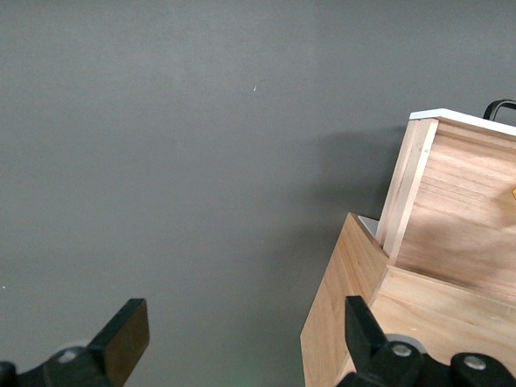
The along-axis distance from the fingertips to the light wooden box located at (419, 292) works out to 20 centimetres.
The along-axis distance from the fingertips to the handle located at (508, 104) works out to 24 centimetres.
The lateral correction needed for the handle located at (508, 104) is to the right.
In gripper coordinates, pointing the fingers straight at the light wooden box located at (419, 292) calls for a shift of 17 centimetres to the right and 7 centimetres down.
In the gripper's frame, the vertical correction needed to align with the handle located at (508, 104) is 14 centimetres up.
